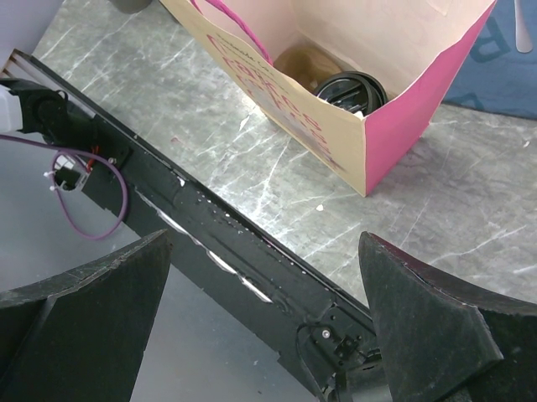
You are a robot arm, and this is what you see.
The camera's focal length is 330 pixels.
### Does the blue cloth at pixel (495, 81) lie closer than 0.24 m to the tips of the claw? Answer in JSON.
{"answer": false}

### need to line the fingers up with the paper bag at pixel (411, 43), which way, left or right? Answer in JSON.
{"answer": "right"}

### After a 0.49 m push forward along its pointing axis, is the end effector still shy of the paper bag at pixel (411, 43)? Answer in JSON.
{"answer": false}

